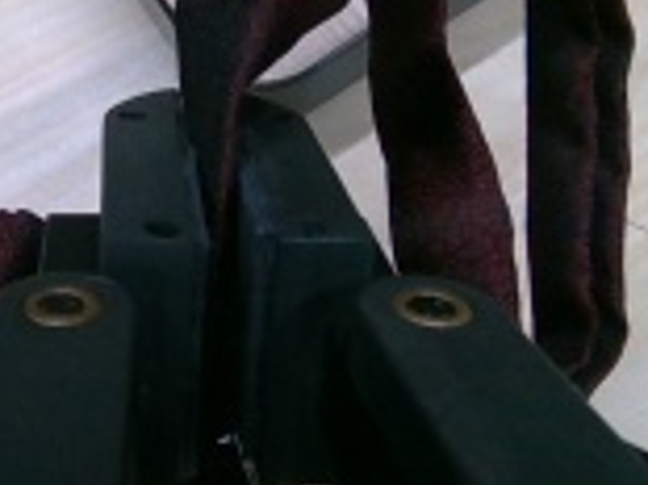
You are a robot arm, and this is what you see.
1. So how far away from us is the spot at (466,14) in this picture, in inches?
approx. 9.5 in
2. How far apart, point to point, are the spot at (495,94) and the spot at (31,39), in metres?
approx. 0.123 m
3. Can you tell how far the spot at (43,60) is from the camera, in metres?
approx. 0.236 m
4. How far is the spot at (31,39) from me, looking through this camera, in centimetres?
approx. 23.7 cm
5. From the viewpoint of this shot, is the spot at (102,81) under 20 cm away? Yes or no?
no
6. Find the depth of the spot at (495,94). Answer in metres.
approx. 0.238 m
